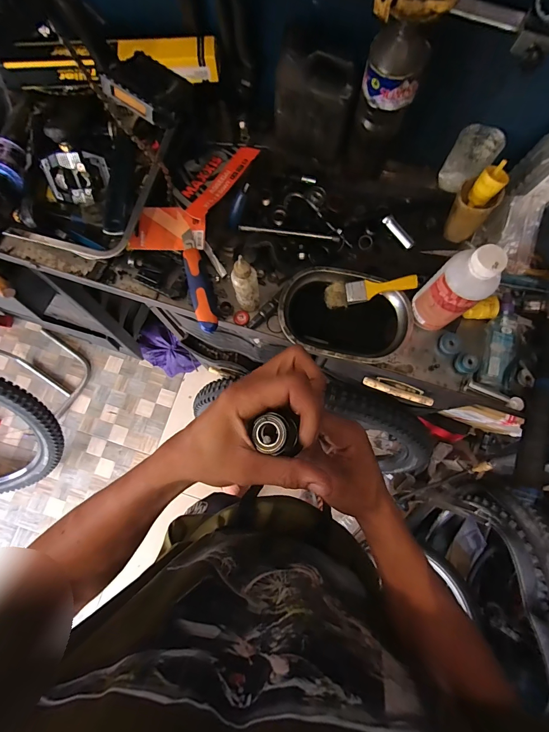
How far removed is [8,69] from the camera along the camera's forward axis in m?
0.56

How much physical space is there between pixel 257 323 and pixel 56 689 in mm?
487

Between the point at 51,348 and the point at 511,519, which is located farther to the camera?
the point at 51,348

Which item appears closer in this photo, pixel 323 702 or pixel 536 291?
pixel 323 702

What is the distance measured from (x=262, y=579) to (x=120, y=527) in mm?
147

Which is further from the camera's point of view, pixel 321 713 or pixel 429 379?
pixel 429 379

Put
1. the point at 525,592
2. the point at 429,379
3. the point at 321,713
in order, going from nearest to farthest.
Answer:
the point at 321,713, the point at 429,379, the point at 525,592

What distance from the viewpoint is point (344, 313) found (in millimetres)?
909

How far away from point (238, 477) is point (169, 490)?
0.08 meters

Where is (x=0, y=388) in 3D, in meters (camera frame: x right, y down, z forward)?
(-0.798, 0.064, 1.012)

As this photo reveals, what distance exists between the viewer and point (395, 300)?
58.9 cm

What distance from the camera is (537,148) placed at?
0.55m

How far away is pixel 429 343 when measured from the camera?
1.989 ft

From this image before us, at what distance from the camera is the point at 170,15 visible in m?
0.54

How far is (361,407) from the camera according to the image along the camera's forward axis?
0.76 meters

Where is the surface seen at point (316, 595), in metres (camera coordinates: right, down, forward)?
(0.038, 0.212, 0.321)

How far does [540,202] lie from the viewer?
0.54m

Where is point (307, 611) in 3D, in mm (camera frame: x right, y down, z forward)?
(27, 197, 280)

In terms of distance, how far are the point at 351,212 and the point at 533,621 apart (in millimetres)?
1120

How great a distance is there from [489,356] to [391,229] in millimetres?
276

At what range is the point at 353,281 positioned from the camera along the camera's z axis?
0.61m

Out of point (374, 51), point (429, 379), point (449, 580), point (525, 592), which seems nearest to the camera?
point (374, 51)

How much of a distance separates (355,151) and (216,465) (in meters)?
0.59
